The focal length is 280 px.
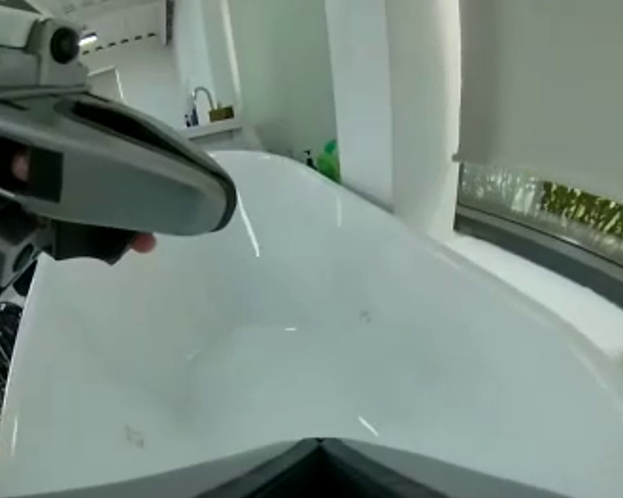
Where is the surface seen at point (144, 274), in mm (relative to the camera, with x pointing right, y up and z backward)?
(-462, -60, -729)

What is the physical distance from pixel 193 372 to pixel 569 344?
31.13 inches

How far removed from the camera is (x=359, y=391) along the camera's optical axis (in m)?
0.562

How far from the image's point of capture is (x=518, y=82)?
0.384 metres

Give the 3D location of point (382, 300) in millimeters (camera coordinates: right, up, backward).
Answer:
(126, -91, -489)

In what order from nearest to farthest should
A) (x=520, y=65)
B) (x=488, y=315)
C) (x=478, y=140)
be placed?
(x=488, y=315)
(x=520, y=65)
(x=478, y=140)

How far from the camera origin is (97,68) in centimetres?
369.1

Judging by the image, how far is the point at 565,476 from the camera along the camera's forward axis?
142 millimetres

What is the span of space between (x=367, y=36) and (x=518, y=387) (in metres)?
0.603

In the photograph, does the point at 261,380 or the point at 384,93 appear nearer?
the point at 384,93

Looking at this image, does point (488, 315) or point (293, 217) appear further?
point (293, 217)

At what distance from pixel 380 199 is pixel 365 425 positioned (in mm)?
482

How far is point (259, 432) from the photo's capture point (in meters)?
0.551

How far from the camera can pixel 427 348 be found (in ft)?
1.275

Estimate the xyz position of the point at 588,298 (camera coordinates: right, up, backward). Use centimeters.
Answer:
(49.0, -7.2, -37.5)

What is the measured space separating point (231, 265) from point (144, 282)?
0.251 metres

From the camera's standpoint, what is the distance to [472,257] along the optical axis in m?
0.565

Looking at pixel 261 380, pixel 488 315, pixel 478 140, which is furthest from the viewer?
pixel 261 380

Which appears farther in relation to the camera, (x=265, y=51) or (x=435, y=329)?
(x=265, y=51)

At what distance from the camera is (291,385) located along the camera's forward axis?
2.104 feet

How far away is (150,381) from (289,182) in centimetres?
64.5

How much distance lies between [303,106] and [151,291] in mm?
831

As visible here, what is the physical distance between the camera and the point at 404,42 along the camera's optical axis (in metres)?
0.450
